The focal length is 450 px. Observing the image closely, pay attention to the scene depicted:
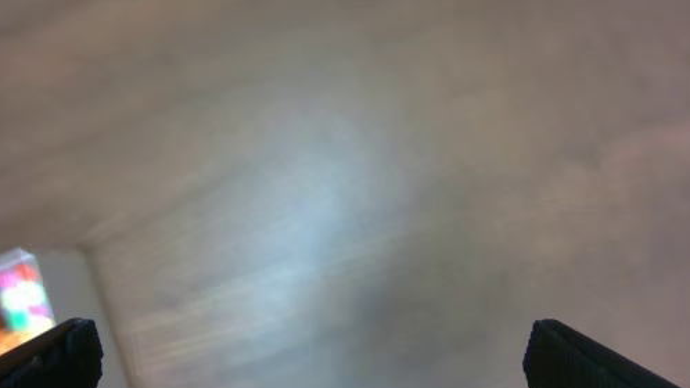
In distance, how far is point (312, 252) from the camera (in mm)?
459

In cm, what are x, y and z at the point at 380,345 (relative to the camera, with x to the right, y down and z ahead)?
(3.3, 14.8, 44.9)

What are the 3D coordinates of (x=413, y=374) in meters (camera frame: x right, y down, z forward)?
(0.065, 0.174, 0.446)

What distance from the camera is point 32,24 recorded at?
48.8 centimetres

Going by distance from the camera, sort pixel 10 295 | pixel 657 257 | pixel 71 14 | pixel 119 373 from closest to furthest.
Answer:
1. pixel 10 295
2. pixel 119 373
3. pixel 657 257
4. pixel 71 14

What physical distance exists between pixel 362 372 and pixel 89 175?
0.354 m

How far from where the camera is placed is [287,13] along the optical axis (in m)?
0.491

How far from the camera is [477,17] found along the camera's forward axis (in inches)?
19.29

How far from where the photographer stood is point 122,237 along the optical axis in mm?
459

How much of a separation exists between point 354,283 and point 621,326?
0.255m

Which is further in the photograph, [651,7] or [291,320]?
[651,7]

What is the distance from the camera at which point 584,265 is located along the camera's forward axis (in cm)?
46.0

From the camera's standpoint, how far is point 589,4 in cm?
49.2

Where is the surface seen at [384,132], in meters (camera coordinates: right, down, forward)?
(0.040, -0.065, 0.475)

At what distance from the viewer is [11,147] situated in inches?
18.55

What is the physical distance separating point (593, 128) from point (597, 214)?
0.286ft

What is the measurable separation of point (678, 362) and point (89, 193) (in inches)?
23.90

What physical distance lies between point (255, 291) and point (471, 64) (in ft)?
1.073

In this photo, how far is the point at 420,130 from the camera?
1.558 feet

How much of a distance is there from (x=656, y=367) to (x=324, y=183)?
0.355m

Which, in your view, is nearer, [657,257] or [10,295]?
[10,295]

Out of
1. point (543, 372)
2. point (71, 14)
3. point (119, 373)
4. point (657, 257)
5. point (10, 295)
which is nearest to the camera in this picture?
point (543, 372)
